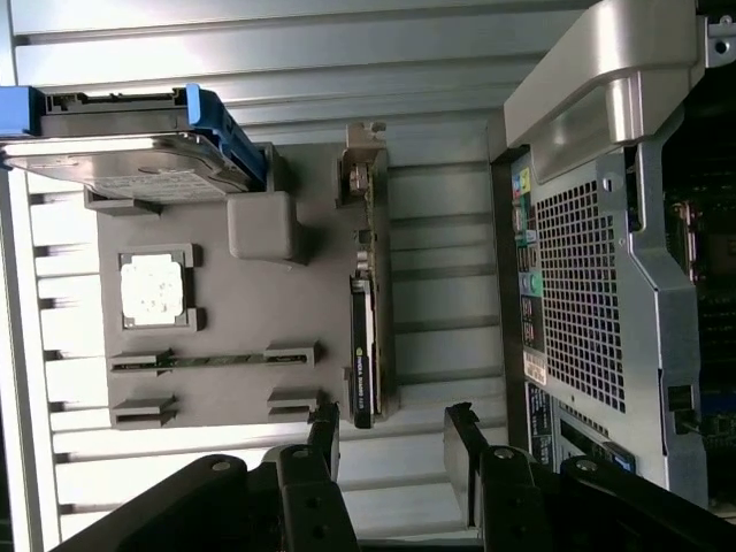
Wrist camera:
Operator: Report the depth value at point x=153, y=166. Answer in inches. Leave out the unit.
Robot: 8.7
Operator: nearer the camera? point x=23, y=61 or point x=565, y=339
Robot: point x=565, y=339
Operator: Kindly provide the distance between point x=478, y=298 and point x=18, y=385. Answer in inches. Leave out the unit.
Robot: 14.2
